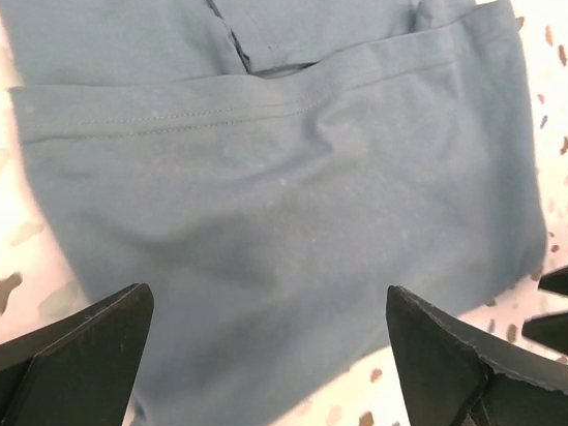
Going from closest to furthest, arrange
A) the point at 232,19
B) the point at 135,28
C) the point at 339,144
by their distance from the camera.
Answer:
1. the point at 135,28
2. the point at 232,19
3. the point at 339,144

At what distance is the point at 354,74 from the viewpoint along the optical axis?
26.1 cm

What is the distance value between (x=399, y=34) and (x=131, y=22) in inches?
6.91

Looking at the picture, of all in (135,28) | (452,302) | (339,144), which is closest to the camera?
(135,28)

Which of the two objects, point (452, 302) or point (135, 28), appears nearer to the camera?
point (135, 28)

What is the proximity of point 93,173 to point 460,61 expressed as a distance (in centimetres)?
26.6

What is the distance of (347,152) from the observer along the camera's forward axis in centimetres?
25.5

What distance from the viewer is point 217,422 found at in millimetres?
209

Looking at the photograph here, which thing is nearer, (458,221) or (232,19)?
(232,19)

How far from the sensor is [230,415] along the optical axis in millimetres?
212

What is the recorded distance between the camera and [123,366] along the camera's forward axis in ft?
0.398

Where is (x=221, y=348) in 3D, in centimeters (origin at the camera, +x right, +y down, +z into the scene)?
(-3.3, 7.3, 21.3)

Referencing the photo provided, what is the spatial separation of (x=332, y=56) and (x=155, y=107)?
0.379 feet

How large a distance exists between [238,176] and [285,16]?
102 millimetres

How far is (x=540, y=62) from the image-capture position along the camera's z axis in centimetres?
34.4

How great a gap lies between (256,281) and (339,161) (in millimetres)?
91

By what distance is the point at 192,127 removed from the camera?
0.708 feet

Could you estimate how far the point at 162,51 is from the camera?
0.212 metres

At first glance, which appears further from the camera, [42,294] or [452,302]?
[452,302]

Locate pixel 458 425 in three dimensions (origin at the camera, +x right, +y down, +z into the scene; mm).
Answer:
(38, 46, 85)

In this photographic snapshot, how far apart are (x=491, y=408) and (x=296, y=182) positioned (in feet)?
0.585

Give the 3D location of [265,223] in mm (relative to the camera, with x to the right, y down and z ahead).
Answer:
(-10, 6, 229)

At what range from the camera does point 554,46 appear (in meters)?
0.354
